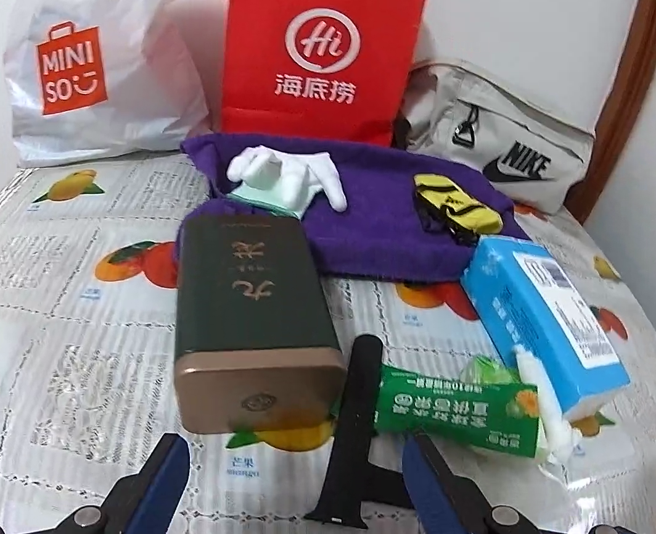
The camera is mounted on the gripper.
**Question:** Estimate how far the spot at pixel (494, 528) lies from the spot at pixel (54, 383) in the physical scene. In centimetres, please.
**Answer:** 23.4 centimeters

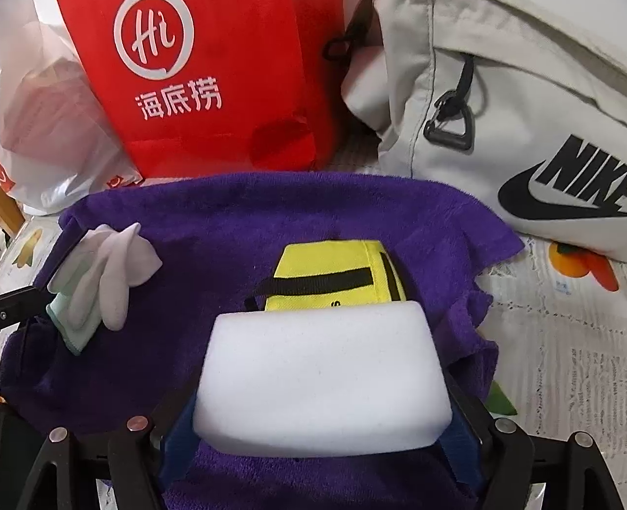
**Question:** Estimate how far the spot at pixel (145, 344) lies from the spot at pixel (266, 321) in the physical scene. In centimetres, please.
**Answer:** 12.4 centimeters

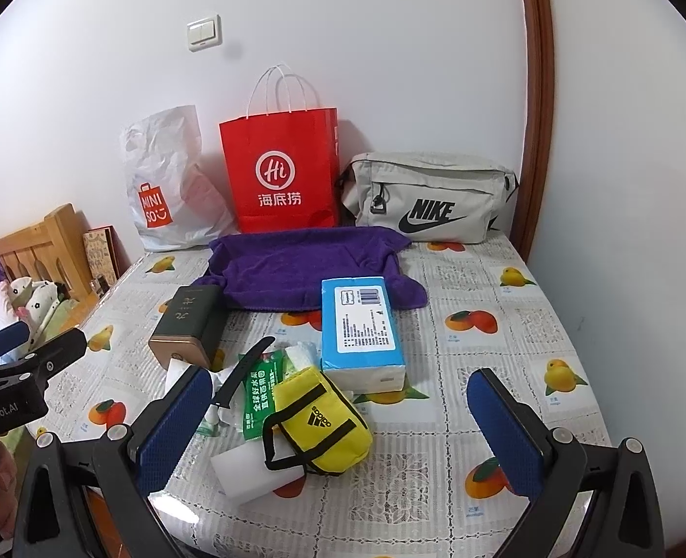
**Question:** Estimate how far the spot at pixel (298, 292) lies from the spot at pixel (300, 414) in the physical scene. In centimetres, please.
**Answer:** 20.7 centimeters

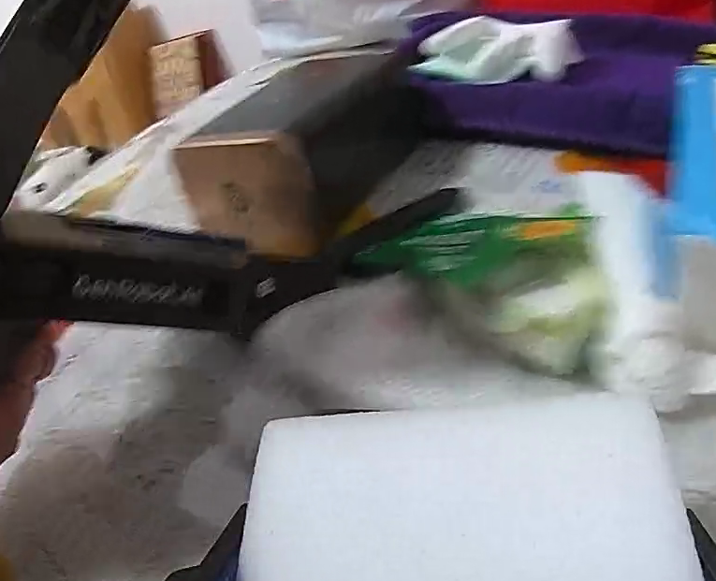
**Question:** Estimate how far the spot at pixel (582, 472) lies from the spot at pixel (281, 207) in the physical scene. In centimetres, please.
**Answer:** 20.5 centimeters

